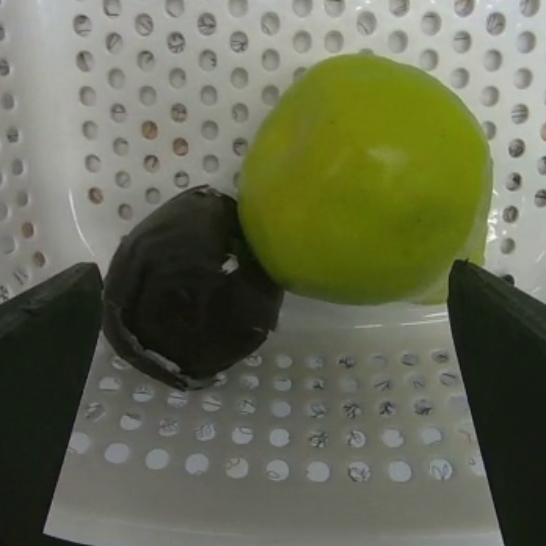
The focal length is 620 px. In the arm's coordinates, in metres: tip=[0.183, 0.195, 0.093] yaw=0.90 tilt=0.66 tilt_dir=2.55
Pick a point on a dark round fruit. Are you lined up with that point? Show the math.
Dark round fruit: pixel (193, 303)
Where the gripper would land if it went straight down: (279, 254)
Error right in the picture ≈ -0.025 m
Error up in the picture ≈ -0.016 m
Picture right, in the arm's axes = (cos(yaw), sin(yaw)) = (cos(0.90), sin(0.90)) = (0.622, 0.783)
Picture up, in the arm's axes = (-sin(yaw), cos(yaw)) = (-0.783, 0.622)
Move = error right · picture right + error up · picture up = -0.025 · (0.622, 0.783) + (-0.016) · (-0.783, 0.622) = (-0.003, -0.030) m
Goal = tip + move = (0.183, 0.195) + (-0.003, -0.030) = (0.180, 0.165) m
Length of the move = √((-0.003)² + (-0.030)²) = 0.030 m
Lined up (within 0.02 m)? 0.030 ≥ 0.02, so no
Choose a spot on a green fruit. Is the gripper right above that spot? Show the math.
Green fruit: pixel (364, 196)
Where the gripper would land if it went straight down: (279, 254)
Error right in the picture ≈ 0.022 m
Error up in the picture ≈ 0.019 m
Picture right, in the arm's axes = (cos(yaw), sin(yaw)) = (cos(0.90), sin(0.90)) = (0.622, 0.783)
Picture up, in the arm's axes = (-sin(yaw), cos(yaw)) = (-0.783, 0.622)
Move = error right · picture right + error up · picture up = 0.022 · (0.622, 0.783) + 0.019 · (-0.783, 0.622) = (-0.001, 0.029) m
Goal = tip + move = (0.183, 0.195) + (-0.001, 0.029) = (0.182, 0.224) m
Length of the move = √((-0.001)² + 0.029²) = 0.029 m
Lined up (within 0.02 m)? 0.029 ≥ 0.02, so no
